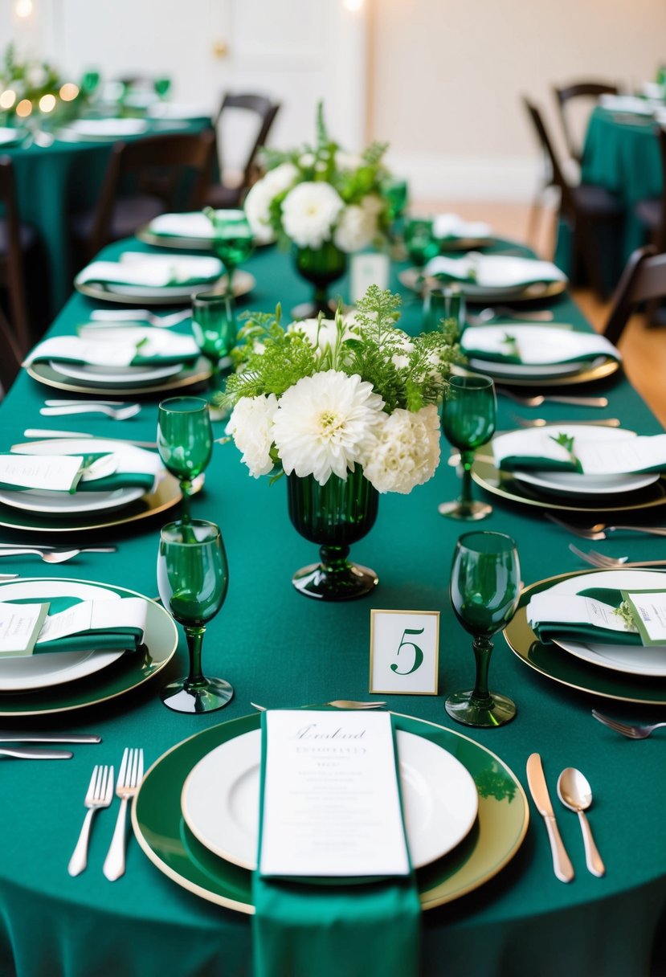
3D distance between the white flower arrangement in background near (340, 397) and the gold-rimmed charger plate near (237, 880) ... 52 cm
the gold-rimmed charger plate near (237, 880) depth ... 131 cm
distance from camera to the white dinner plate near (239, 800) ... 138 cm
